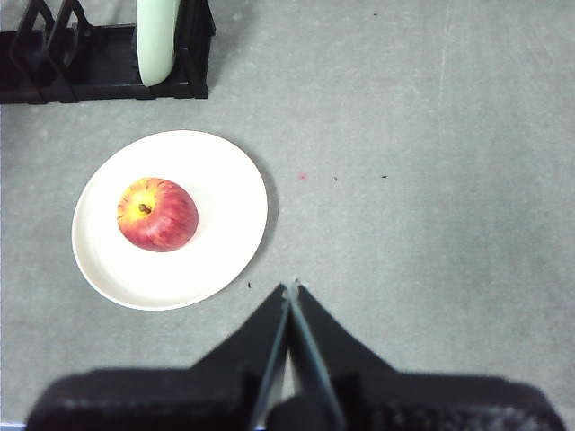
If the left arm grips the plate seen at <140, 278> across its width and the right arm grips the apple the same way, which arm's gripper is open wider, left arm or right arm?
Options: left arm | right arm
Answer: left arm
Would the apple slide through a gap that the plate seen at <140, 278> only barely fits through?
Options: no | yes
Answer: yes
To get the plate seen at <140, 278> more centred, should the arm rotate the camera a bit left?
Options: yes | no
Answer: yes
